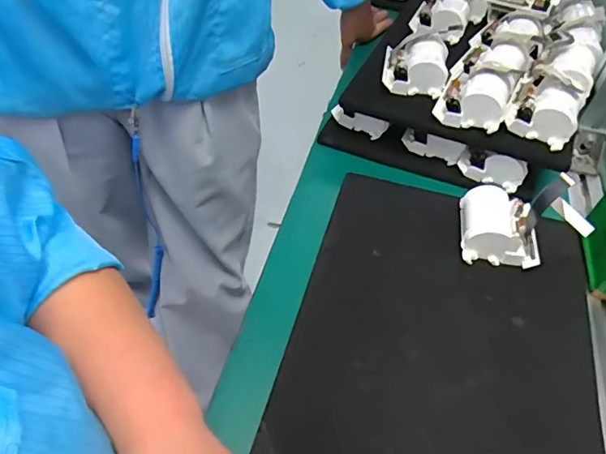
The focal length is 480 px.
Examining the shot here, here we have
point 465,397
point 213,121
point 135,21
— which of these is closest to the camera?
point 465,397

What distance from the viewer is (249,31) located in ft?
1.889

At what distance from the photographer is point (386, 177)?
557 millimetres

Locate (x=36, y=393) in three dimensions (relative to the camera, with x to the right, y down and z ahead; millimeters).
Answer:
(-127, 79, 229)

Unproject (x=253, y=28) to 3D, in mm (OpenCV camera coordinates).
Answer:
(-59, -238, 577)

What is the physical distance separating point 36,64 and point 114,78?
0.082 meters

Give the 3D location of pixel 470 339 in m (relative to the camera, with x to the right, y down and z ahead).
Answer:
(0.145, 0.097, 0.416)

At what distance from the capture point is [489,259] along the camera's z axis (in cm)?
46.5

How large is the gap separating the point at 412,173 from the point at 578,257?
0.633ft

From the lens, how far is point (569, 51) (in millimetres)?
550

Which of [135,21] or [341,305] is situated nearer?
[341,305]

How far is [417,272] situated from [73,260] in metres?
0.295

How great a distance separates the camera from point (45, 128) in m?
0.576

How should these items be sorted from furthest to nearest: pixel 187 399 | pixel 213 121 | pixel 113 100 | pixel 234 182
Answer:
pixel 234 182 → pixel 213 121 → pixel 113 100 → pixel 187 399

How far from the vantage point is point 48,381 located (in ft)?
0.773

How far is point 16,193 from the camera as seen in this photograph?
1.005 ft

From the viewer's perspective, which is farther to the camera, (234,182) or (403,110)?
(234,182)

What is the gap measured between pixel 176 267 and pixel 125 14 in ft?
1.367

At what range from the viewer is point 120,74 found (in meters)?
0.527

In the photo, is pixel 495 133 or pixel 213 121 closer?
pixel 495 133

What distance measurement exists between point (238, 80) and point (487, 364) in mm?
432

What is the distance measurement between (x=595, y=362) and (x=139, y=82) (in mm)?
519

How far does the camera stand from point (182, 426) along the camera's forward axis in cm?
26.8
